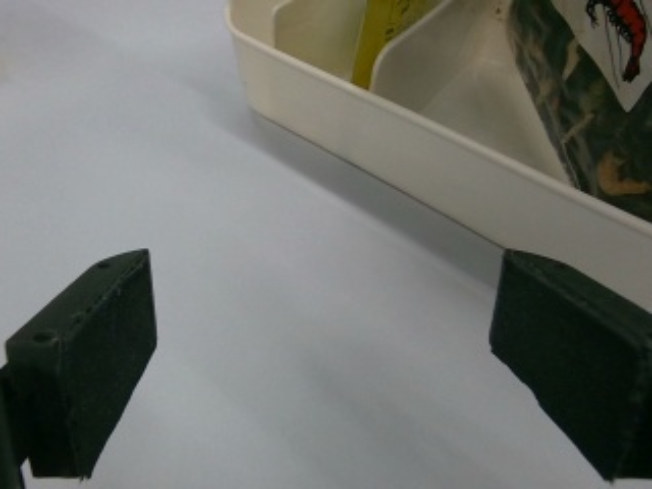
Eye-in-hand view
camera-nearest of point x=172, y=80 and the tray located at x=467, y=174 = tray located at x=467, y=174
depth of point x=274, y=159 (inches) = 9
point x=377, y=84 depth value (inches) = 7
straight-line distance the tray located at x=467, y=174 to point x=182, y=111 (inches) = 6
